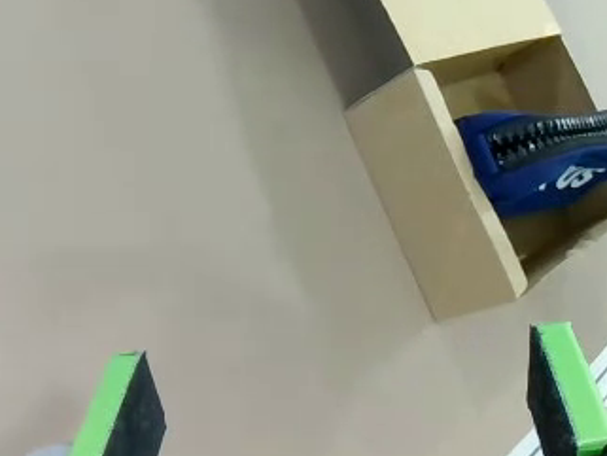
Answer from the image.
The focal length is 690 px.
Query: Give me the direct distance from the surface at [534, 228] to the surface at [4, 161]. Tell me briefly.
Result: Close to 479 millimetres.
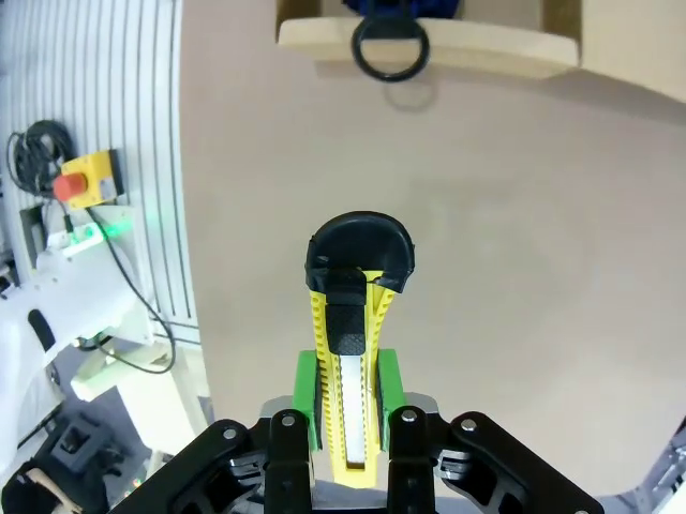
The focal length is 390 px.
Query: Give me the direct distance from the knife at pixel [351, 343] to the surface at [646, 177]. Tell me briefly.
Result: Close to 298 millimetres.
